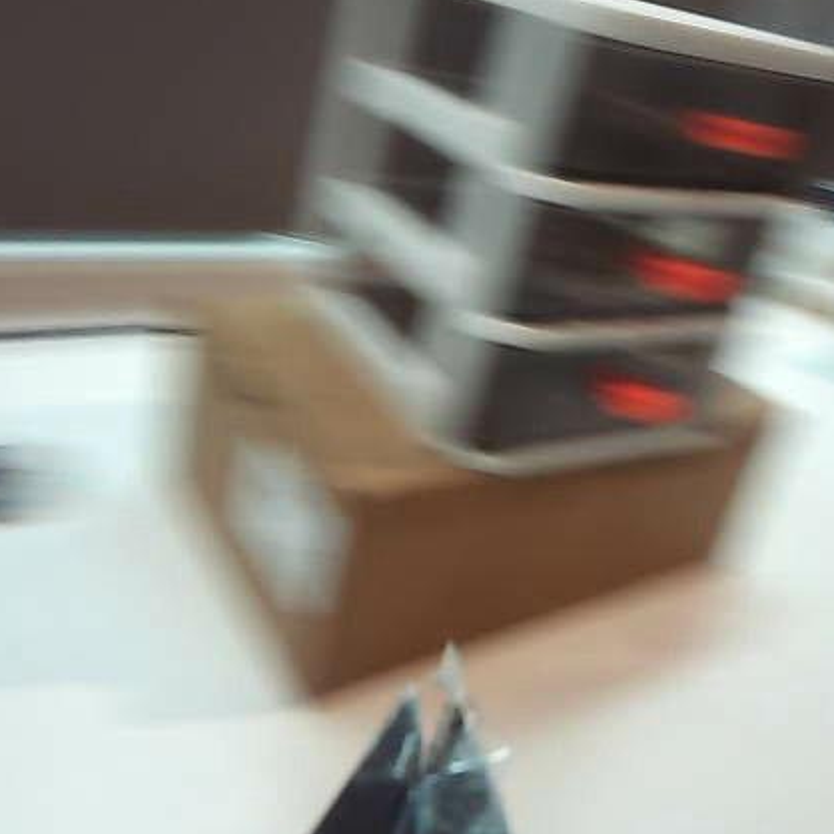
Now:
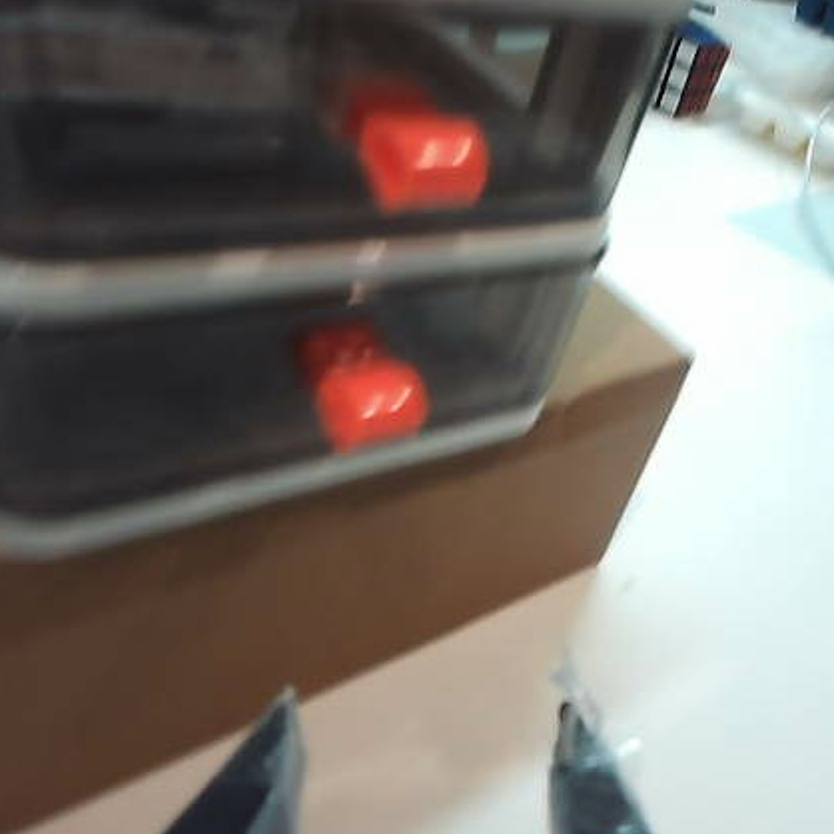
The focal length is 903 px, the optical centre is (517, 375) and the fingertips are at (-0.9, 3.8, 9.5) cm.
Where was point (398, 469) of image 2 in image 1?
[648, 457]
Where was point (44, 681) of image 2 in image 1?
[476, 554]
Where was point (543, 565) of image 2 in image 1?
[682, 549]
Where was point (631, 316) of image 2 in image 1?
[740, 388]
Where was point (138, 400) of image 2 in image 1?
[546, 397]
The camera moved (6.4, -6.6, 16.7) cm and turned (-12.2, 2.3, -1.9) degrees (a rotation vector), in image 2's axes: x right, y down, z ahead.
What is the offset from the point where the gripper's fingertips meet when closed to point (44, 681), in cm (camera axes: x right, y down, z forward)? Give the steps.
In image 1: (476, 554)
Lens distortion: small
Without the rotation = (476, 554) rotated by (12.2, -2.3, 1.9) degrees = (438, 358)
Parallax in x = 438 − 44 = 394 px
Pixels from centre = 438 − 517 = -79 px
Depth = (focal length × move right − pixels from centre × move ahead) ÷ parallax = (903 × 6.4 − (-79) × 16.7) ÷ 394 = (5779.2 − (-1319.3)) ÷ 394 = 7098.5 ÷ 394 = 18.0 cm
Right of the camera ≈ -9.3 cm
Down from the camera ≈ 6.0 cm
Offset = (right, down, depth) − fingertips = (-9.3, 6.0, 18.0) − (-0.9, 3.8, 9.5) = (-8.4, 2.2, 8.5) cm
Between the fingers? no
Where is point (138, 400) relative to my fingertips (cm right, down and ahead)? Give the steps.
In image 1: (546, 397)
Lens distortion: small
Without the rotation = (546, 397) rotated by (12.2, -2.3, 1.9) degrees = (512, 203)
Parallax in x = 512 − 138 = 374 px
Pixels from centre = 512 − 517 = -5 px
Depth = (focal length × move right − pixels from centre × move ahead) ÷ parallax = (903 × 6.4 − (-5) × 16.7) ÷ 374 = (5779.2 − (-83.5)) ÷ 374 = 5862.7 ÷ 374 = 15.7 cm
Right of the camera = (x − centre x) × depth ÷ focal length = (138 − 517) × 15.7 ÷ 903 = -6.6 cm
Down from the camera = (y − centre y) × depth ÷ focal length = (400 − 375) × 15.7 ÷ 903 = 0.4 cm
Offset = (right, down, depth) − fingertips = (-6.6, 0.4, 15.7) − (-0.9, 3.8, 9.5) = (-5.7, -3.4, 6.2) cm
Between the fingers? no
